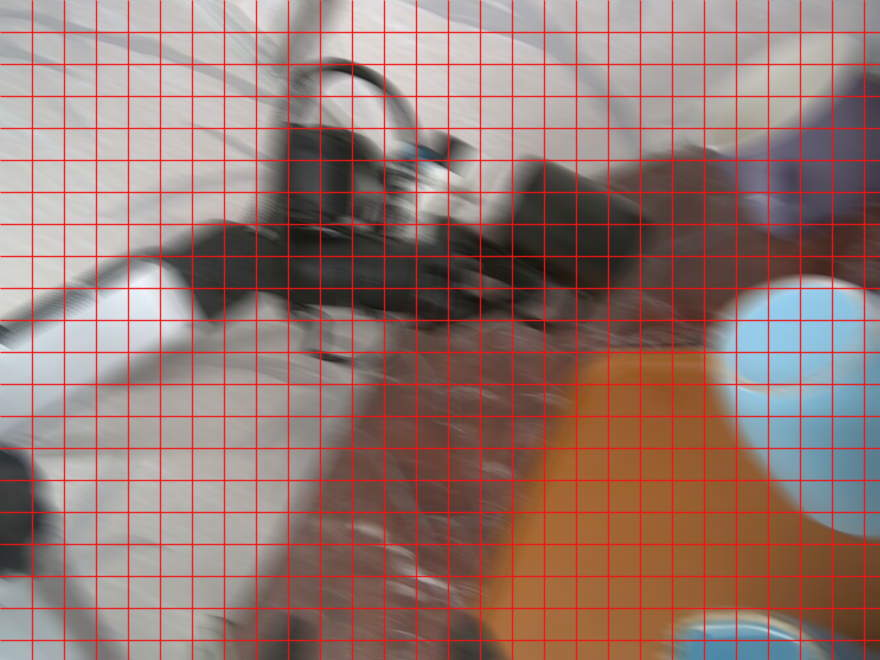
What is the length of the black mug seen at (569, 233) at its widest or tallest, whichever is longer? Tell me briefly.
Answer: About 10.6 cm.
